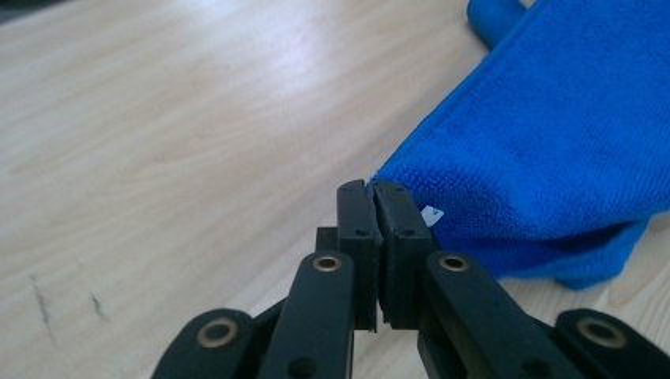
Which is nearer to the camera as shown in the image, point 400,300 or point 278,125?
point 400,300

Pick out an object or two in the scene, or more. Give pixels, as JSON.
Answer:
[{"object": "small white tag", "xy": [432, 213]}]

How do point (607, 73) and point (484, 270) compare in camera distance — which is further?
point (607, 73)

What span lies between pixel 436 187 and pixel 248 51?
217mm

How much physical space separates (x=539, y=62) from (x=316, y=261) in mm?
173

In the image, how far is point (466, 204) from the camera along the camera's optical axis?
0.124 meters

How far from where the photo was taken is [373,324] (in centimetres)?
8.1

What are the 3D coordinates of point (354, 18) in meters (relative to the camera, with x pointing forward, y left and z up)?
(0.302, -0.017, 0.152)

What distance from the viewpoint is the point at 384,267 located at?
8.4cm

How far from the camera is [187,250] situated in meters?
0.183

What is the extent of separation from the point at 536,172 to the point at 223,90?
0.687 ft

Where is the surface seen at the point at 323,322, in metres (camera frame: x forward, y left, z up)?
(0.056, 0.002, -0.022)

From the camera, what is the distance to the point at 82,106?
24.4 cm

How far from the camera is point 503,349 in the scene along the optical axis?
4.9 cm

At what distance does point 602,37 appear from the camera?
19.0 centimetres

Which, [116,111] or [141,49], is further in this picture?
[141,49]

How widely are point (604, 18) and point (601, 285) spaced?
15.1 cm

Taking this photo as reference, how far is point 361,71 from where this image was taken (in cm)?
26.2
